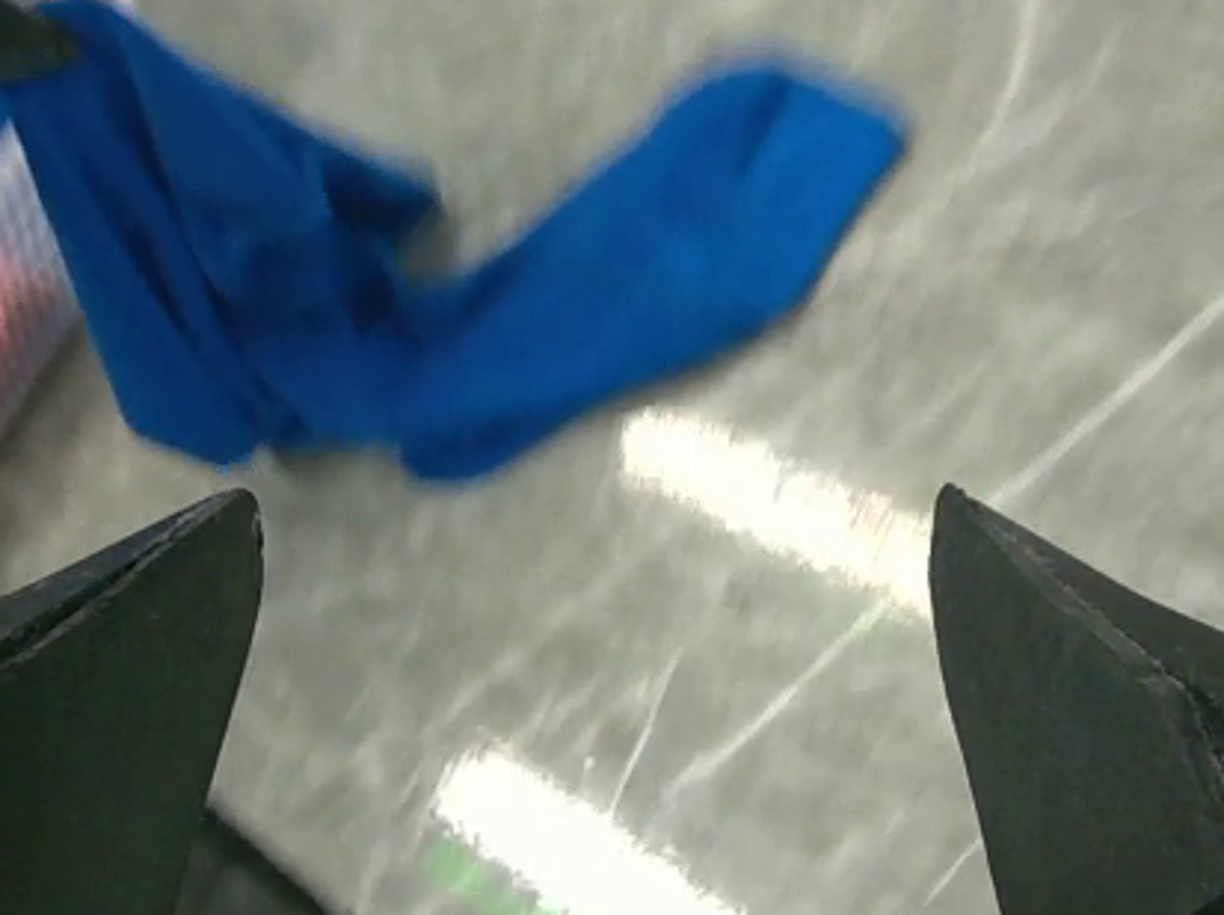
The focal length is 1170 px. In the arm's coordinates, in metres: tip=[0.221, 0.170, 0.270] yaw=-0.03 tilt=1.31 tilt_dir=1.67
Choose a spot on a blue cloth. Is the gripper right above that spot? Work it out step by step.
Blue cloth: at (229, 235)
Spot straight below the gripper: (983, 739)
Gap right in the image ≈ -0.253 m
Gap up in the image ≈ 0.194 m
Image right, in the arm's axes = (cos(yaw), sin(yaw)) = (cos(-0.03), sin(-0.03)) = (1.000, -0.030)
Image up, in the arm's axes = (-sin(yaw), cos(yaw)) = (0.030, 1.000)
Move = gap right × image right + gap up × image up = -0.253 × (1.000, -0.030) + 0.194 × (0.030, 1.000) = (-0.247, 0.202) m
Goal = tip + move = (0.221, 0.170) + (-0.247, 0.202) = (-0.026, 0.372) m
Length of the move = √((-0.247)² + 0.202²) = 0.319 m
Lined up (within 0.02 m)? 0.319 ≥ 0.02, so no
